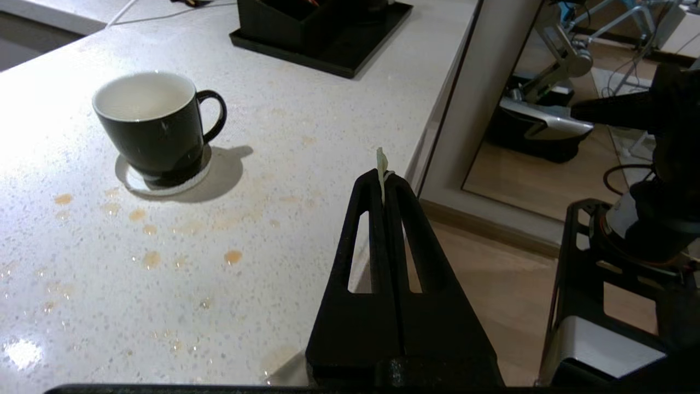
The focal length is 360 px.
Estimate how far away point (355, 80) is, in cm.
58.1
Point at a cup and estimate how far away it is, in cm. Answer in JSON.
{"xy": [147, 128], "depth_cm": 32.2}
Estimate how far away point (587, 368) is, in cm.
34.2
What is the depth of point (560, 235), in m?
1.289
